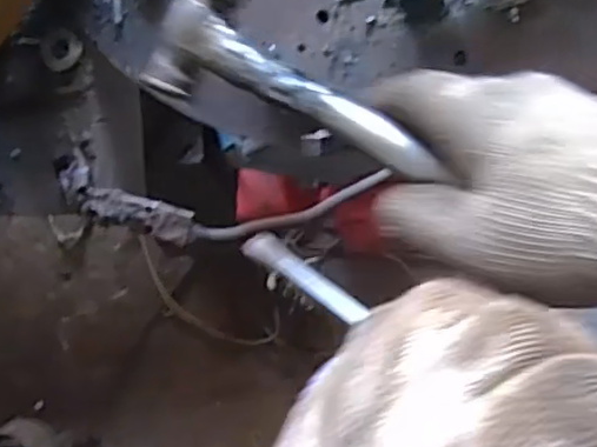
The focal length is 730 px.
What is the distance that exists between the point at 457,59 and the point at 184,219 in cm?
18.3

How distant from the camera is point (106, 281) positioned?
1402 millimetres

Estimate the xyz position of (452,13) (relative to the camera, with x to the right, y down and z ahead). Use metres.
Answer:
(0.081, -0.110, 0.368)

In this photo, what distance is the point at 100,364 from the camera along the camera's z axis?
140.9 centimetres

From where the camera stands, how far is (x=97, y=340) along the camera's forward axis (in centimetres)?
141.1

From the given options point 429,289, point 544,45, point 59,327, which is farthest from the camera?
point 59,327

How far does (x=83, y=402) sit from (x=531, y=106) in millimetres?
1311

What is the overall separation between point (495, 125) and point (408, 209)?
2.05 inches

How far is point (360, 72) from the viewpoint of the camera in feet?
1.280

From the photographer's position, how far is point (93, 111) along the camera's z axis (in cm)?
47.8

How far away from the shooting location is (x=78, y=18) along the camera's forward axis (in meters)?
0.470

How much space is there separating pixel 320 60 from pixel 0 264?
3.981ft

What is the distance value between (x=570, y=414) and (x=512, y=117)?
0.430ft

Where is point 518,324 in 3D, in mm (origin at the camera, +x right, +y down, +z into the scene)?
(54, 24, 176)

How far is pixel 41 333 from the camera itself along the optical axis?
1.458 metres

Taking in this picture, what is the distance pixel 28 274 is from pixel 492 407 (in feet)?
4.712

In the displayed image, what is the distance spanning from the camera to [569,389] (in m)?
0.152

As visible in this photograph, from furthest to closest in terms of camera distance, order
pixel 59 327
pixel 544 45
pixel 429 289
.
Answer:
pixel 59 327 > pixel 544 45 > pixel 429 289

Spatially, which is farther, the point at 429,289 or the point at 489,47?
the point at 489,47

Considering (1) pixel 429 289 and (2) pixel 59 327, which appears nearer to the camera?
(1) pixel 429 289

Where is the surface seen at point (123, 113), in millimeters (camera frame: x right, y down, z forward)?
(-114, -74, 497)

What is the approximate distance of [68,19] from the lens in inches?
18.58
